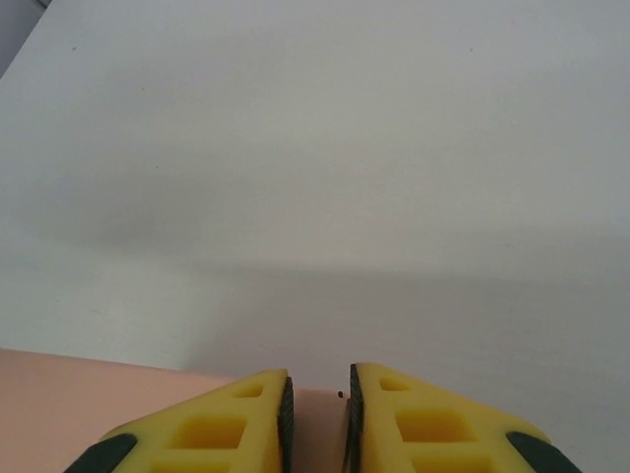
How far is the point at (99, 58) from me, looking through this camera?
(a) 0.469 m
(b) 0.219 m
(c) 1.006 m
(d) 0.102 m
(a)
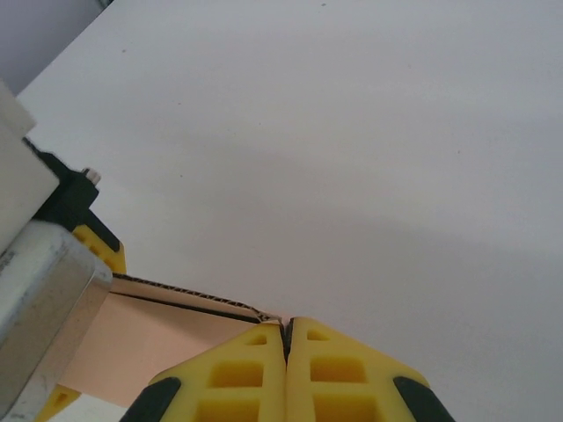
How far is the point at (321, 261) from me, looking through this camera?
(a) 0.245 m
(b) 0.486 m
(a)
